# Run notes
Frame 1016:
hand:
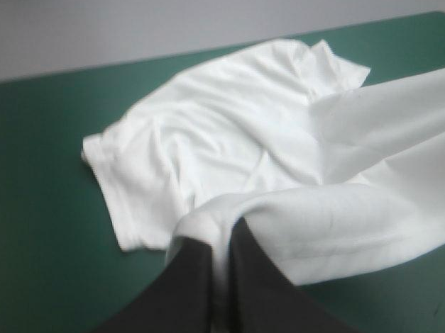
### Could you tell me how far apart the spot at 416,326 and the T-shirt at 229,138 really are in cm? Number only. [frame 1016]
31.6

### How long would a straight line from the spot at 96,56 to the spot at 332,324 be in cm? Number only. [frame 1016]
62.8

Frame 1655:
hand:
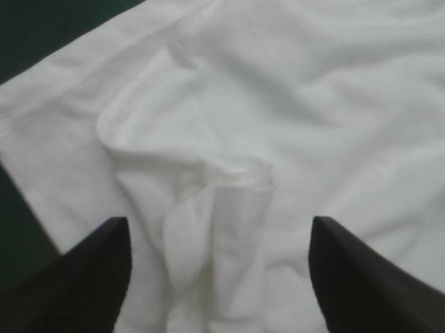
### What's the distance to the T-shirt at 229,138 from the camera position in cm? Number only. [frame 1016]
50.6

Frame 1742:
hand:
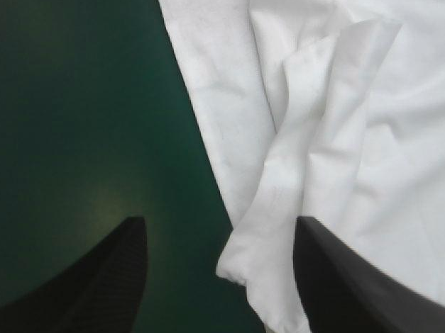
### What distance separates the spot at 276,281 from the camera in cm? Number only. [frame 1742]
24.9

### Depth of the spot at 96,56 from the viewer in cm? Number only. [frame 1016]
60.1

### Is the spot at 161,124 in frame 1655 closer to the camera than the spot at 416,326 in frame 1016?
Yep

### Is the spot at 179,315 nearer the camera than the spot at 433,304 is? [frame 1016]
Yep

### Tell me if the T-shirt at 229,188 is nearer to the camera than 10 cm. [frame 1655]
Nope

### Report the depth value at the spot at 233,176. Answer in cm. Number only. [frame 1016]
47.2

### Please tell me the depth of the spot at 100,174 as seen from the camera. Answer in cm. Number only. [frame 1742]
25.1

